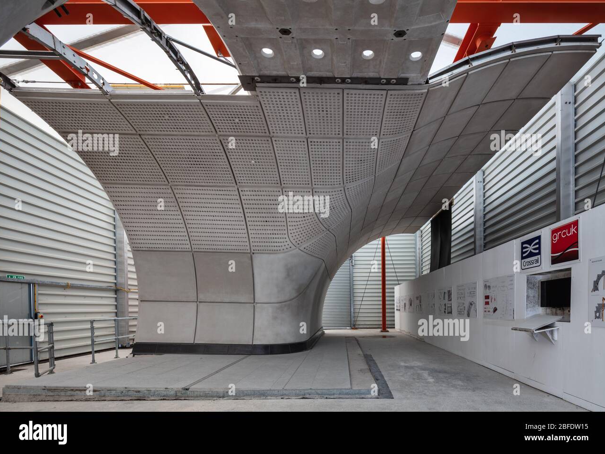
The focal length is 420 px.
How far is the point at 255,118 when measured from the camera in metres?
8.03

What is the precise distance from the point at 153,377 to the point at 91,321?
3731 millimetres

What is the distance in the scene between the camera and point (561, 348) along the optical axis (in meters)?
5.90

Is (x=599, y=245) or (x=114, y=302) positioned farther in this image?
(x=114, y=302)

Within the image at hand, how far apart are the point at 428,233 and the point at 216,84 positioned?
15411 mm

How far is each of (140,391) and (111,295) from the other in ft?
37.7

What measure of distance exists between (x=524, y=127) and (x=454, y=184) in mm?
3603

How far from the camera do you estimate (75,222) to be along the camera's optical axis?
14.1 metres

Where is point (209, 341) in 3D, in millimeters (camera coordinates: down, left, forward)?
(2912, 2361, 10601)

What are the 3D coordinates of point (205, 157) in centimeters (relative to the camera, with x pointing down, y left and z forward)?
(-149, 208, 894)

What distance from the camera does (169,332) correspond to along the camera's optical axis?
10650mm

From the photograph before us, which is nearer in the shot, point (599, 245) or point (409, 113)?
point (599, 245)

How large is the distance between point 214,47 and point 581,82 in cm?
761

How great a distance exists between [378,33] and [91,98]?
531cm

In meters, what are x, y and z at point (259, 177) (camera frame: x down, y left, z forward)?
(-1.10, 0.95, 9.28)

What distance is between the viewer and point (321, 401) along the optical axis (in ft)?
18.6

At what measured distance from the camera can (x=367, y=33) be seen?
5.76m

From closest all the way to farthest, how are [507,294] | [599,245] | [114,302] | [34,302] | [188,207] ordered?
1. [599,245]
2. [507,294]
3. [188,207]
4. [34,302]
5. [114,302]

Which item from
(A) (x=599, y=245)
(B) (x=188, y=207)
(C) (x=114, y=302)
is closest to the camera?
(A) (x=599, y=245)

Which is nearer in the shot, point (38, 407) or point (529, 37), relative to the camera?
point (38, 407)

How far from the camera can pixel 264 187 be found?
374 inches

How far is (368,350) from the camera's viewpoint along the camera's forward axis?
12.3 meters

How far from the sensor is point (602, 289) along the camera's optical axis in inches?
198
